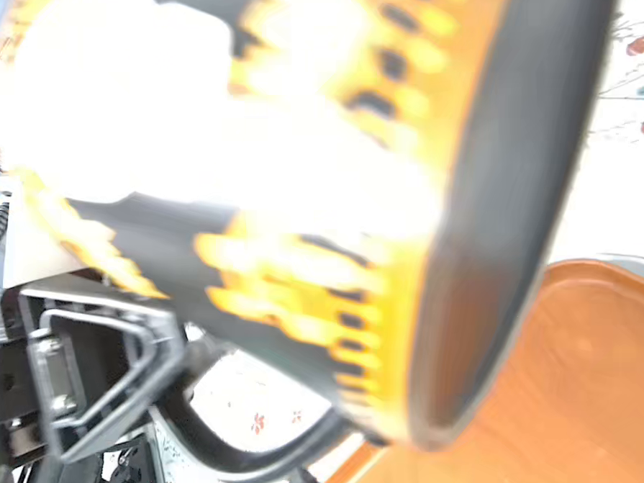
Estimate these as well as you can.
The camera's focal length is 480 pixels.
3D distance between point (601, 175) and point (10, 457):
391 millimeters
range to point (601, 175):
399 millimeters
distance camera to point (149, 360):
151 millimeters
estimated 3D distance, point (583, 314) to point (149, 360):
279 millimeters
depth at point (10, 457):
163 millimeters
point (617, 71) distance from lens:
436 millimeters
